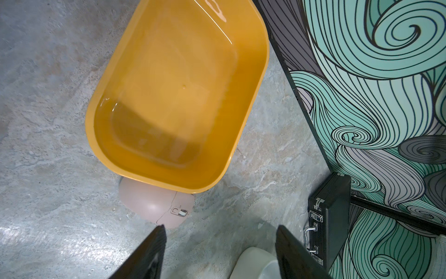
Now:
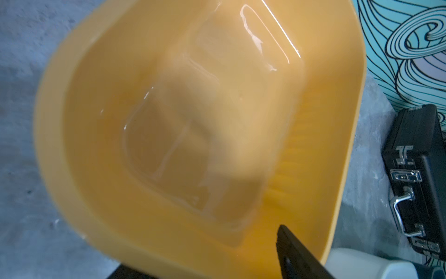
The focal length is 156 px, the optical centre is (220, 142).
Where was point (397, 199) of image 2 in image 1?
[308, 228]
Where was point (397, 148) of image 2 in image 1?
[316, 199]
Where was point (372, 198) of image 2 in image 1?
[291, 224]
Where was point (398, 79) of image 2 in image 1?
[337, 153]
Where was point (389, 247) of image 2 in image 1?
hidden
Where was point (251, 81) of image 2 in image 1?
[236, 154]
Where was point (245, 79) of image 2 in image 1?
[233, 153]
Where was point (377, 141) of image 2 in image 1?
[308, 191]
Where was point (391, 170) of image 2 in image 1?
[310, 211]
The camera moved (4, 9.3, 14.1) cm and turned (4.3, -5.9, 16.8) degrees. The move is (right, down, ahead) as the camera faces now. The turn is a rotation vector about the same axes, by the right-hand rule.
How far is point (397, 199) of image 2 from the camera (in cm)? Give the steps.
Same point in image 1: (308, 228)
Lens distortion: small, but non-square pixels can throw off triangulation
Estimated depth ≈ 34.1 cm
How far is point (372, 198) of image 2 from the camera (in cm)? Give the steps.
Same point in image 1: (291, 224)
Lens distortion: small, but non-square pixels can throw off triangulation
Estimated depth ≈ 30.7 cm
